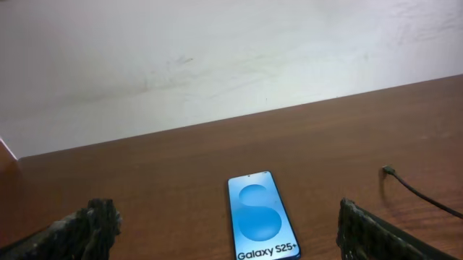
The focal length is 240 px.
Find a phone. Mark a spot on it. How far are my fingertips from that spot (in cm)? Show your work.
Where the fingertips would meet: pixel (229, 213), depth ≈ 9.5 cm
Phone: pixel (264, 235), depth ≈ 28.6 cm
Forward = object depth − fingertip depth = 28.6 − 9.5 = 19.1 cm
Right of the fingertips ≈ 4.1 cm
Down from the fingertips ≈ 9.5 cm
Total distance = √(forward² + right² + down²) = √(19.1² + 4.1² + 9.5²) = 21.7 cm
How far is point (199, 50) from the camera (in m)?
0.557
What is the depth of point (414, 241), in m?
0.063
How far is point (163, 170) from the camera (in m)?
0.467
